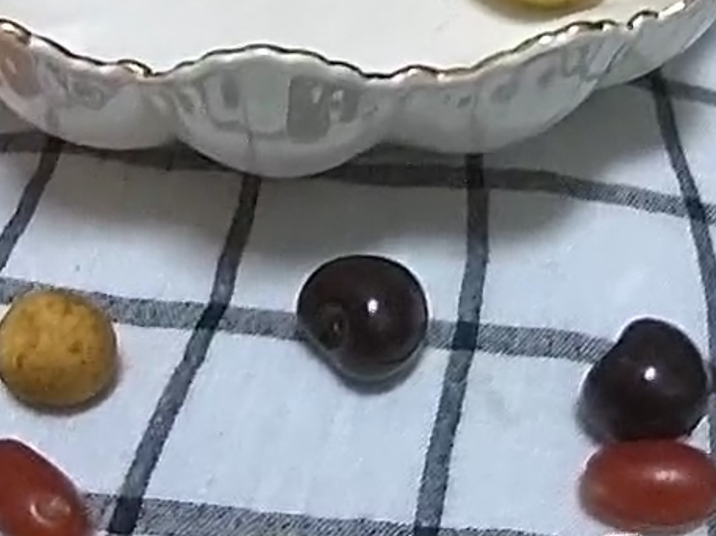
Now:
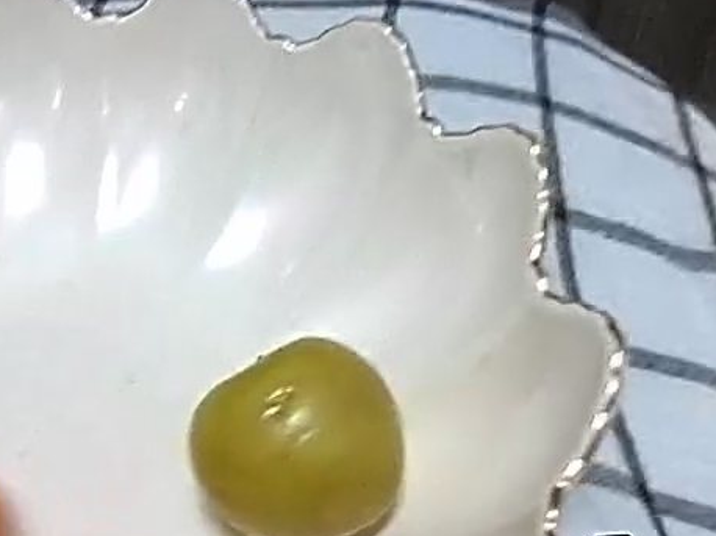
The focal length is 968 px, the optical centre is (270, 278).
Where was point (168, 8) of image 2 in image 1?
out of view
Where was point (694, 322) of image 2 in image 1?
out of view
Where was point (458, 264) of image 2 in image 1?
out of view
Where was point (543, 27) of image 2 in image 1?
out of view
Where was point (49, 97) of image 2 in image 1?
out of view
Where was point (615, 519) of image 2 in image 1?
out of view
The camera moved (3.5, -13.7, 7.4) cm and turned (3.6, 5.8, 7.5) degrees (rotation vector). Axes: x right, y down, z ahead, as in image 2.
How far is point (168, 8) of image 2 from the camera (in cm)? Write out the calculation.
Same point in image 1: out of view, so can't triangulate
Depth ~ 29.0 cm
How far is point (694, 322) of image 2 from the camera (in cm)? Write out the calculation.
Same point in image 1: out of view, so can't triangulate
Depth ~ 26.7 cm
